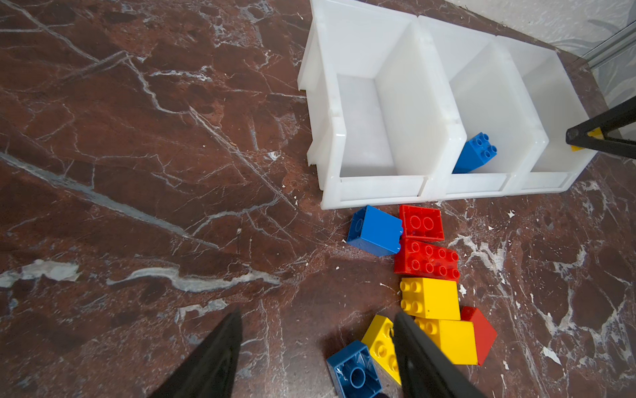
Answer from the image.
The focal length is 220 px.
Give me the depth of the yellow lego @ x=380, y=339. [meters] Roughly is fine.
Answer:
0.19 m
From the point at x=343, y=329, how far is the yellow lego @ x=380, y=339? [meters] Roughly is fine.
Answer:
0.03 m
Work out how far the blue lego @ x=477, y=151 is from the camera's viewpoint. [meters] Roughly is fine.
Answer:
0.26 m
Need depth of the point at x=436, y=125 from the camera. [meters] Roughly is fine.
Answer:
0.21 m
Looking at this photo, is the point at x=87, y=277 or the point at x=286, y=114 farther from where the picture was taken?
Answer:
The point at x=286, y=114
